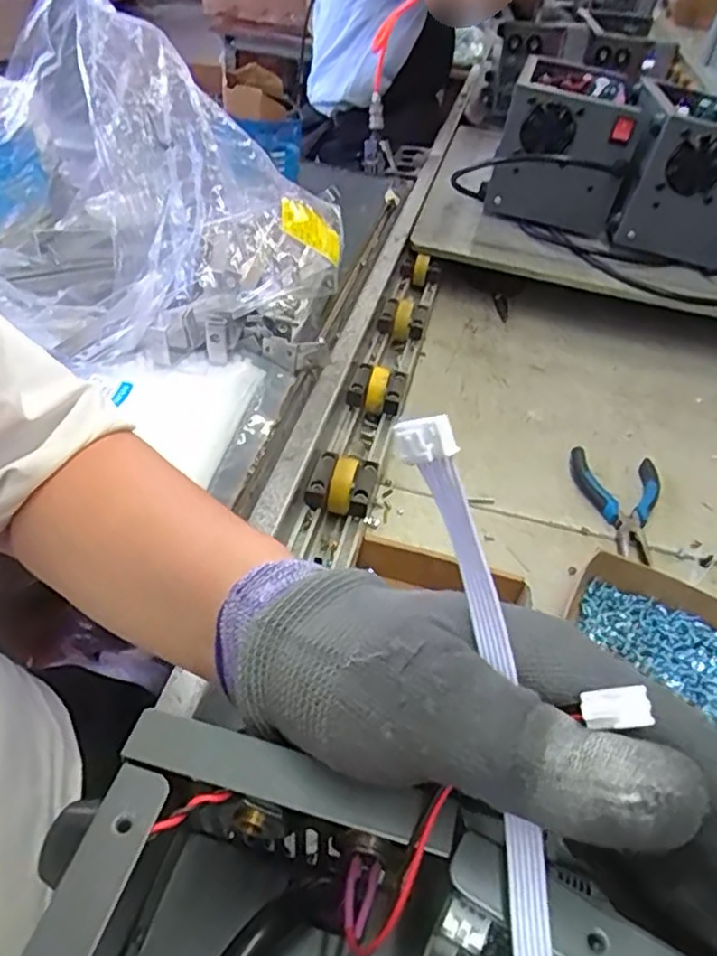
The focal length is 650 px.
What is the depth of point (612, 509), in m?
0.623
